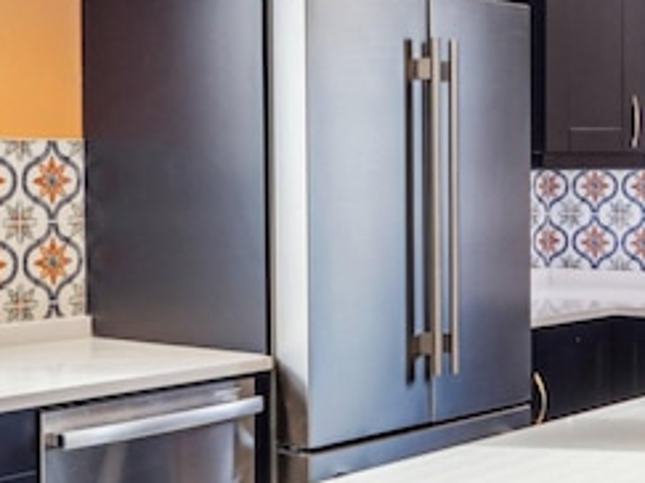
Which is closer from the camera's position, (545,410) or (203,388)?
(203,388)

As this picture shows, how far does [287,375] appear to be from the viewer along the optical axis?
125 inches

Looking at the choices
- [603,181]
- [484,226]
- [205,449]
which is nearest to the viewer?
[205,449]

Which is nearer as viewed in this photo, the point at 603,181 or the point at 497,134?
the point at 497,134

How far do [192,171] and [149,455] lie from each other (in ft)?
2.34

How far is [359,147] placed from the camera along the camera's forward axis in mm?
3233

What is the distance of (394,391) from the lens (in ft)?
11.0

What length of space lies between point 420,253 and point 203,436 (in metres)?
0.74

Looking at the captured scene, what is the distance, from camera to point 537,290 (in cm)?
509

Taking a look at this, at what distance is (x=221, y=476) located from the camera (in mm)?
3063

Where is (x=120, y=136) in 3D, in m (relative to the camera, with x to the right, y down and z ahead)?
(-0.49, -0.26, 3.46)

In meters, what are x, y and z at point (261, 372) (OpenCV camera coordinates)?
(-0.13, 0.29, 3.15)

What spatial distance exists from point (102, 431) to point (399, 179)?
98cm

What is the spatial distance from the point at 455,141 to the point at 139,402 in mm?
1085

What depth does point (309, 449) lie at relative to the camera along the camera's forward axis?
3155 millimetres

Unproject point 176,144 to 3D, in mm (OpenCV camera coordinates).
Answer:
(-344, -229, 3328)

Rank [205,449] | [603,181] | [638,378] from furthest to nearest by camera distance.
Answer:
1. [603,181]
2. [638,378]
3. [205,449]

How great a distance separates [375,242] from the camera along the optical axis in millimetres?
3289

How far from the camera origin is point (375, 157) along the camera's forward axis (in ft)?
10.7

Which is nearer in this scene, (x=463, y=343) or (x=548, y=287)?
(x=463, y=343)

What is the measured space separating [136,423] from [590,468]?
122 centimetres

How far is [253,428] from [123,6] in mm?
1083

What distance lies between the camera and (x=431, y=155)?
3.41m
